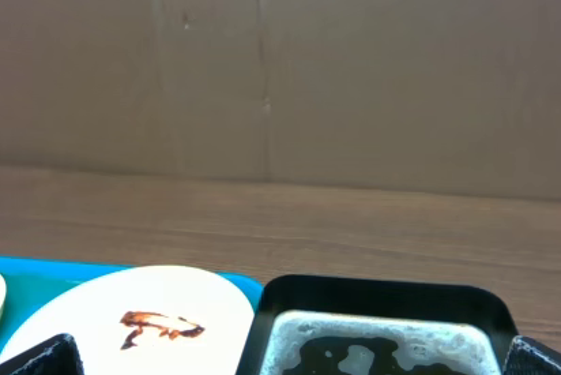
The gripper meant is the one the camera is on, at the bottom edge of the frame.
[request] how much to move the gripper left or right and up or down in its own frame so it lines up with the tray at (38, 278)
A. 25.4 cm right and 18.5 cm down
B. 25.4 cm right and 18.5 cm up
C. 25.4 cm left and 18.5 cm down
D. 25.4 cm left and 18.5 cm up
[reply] C
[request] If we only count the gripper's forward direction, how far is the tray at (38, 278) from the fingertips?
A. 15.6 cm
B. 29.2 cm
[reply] B
